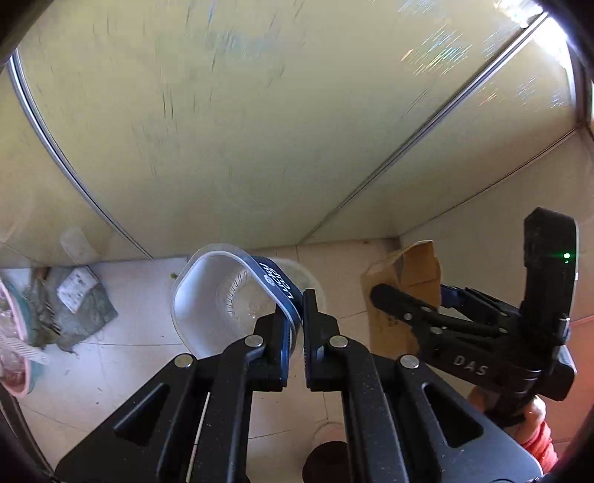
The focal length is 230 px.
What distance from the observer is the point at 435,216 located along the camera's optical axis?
51.2 centimetres

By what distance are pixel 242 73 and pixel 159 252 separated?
1.452 feet

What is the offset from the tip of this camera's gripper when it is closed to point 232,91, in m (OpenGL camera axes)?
(-0.049, 0.148, -0.012)

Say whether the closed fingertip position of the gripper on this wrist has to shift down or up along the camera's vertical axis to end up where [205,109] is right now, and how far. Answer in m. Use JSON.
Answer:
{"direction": "up", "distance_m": 0.141}

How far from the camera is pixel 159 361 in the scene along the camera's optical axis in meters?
0.382

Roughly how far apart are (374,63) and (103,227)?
1.432 feet

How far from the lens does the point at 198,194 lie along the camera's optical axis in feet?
0.944

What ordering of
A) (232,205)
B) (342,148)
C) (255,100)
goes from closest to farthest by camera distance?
1. (255,100)
2. (342,148)
3. (232,205)

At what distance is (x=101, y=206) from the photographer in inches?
9.31

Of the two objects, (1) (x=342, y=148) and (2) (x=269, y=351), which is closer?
(2) (x=269, y=351)

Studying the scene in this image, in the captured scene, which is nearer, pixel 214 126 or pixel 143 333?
pixel 214 126

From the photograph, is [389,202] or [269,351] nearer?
[269,351]

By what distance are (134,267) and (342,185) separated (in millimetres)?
465

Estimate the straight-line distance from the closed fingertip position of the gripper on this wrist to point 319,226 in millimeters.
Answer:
351

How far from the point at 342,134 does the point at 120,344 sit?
57.7 centimetres

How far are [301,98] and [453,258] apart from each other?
0.520m

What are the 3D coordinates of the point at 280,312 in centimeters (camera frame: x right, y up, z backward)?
(-0.7, -3.1, -9.6)

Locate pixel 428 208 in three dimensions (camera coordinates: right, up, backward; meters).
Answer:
(0.303, 0.071, -0.462)

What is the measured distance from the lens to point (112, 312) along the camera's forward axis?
0.371 metres

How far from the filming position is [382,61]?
12.8 centimetres

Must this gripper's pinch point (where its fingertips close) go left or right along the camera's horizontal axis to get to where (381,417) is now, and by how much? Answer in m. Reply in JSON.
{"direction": "right", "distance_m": 0.021}

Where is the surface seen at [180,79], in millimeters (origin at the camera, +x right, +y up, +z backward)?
(-83, 114, -117)

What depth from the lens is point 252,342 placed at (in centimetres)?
7.5

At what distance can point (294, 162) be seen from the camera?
0.261m

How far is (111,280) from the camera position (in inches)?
15.31

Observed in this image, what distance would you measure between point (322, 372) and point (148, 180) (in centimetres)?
26.8

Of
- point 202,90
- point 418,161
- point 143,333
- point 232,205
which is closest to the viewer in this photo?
point 202,90
